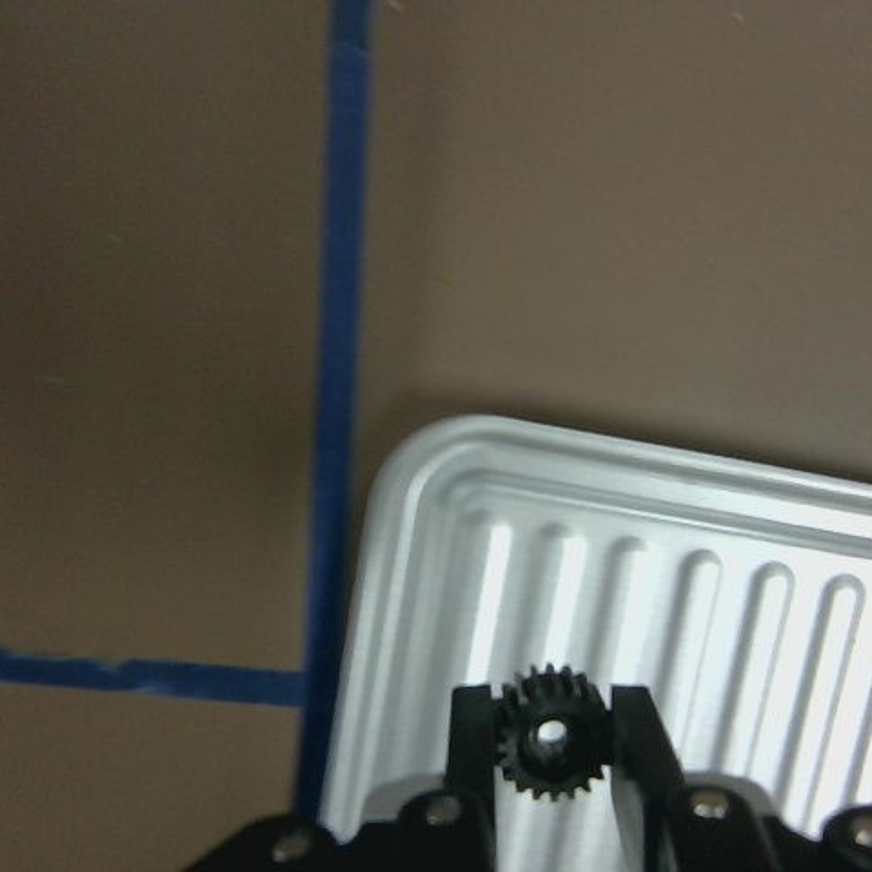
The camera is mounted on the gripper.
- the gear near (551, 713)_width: 2 centimeters
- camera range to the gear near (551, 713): 14 centimeters
